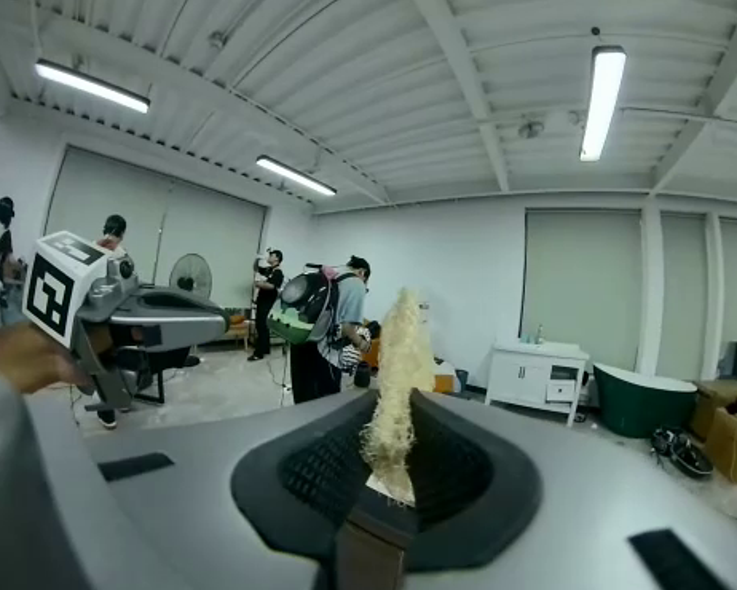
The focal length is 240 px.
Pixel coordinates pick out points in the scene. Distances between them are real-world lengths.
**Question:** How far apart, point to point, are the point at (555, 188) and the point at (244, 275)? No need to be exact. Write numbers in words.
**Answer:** seventeen feet

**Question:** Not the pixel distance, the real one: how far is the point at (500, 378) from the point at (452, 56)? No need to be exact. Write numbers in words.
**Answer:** ten feet

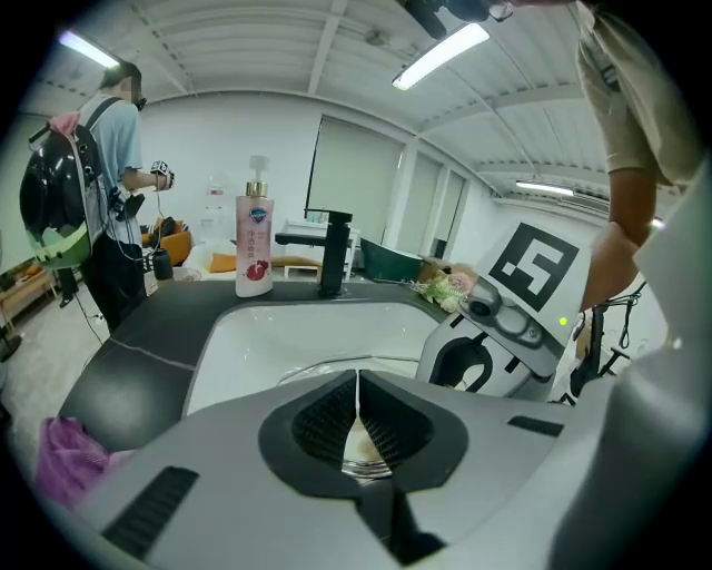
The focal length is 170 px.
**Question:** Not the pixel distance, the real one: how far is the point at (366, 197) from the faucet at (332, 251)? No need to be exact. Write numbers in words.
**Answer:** ten feet

